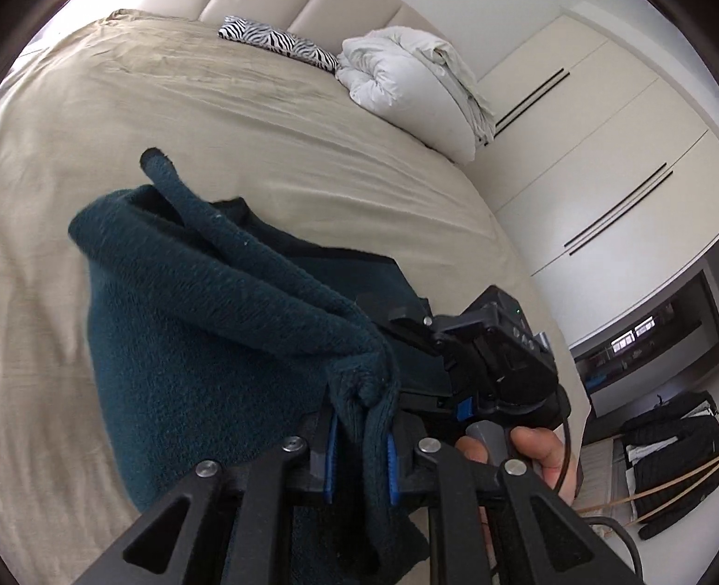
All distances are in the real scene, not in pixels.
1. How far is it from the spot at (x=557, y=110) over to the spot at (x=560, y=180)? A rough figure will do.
51 cm
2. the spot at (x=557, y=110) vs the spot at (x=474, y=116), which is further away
the spot at (x=557, y=110)
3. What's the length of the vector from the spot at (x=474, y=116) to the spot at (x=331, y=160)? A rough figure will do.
90 cm
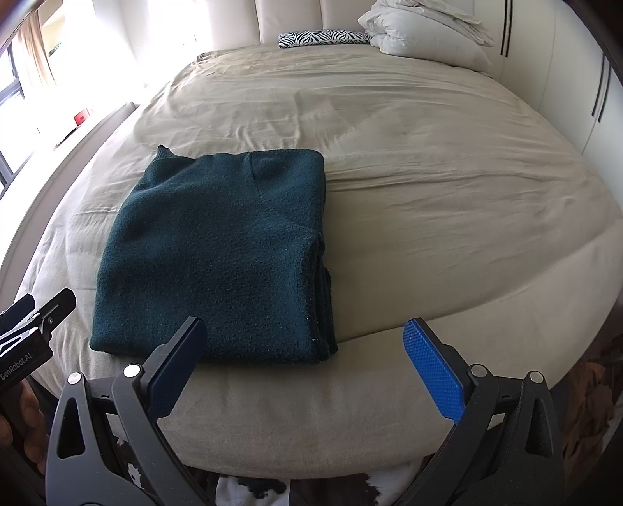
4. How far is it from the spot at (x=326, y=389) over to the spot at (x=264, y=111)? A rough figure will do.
51 cm
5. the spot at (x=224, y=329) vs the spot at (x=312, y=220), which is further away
the spot at (x=312, y=220)
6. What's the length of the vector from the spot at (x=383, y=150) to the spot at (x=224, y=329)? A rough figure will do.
33 cm
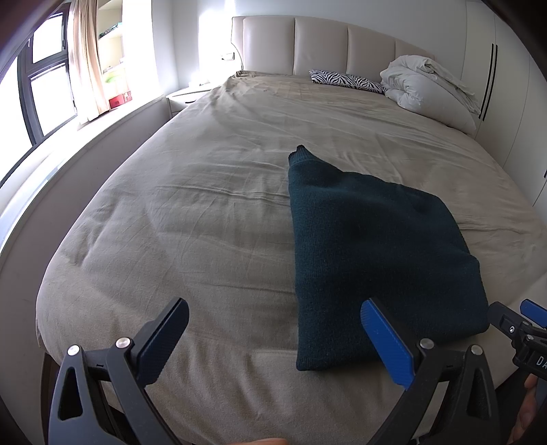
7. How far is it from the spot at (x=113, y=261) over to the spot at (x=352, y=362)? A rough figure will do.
27 cm
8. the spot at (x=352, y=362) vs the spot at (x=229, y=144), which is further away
the spot at (x=229, y=144)
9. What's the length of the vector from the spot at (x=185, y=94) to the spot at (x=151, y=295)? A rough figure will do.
181 cm
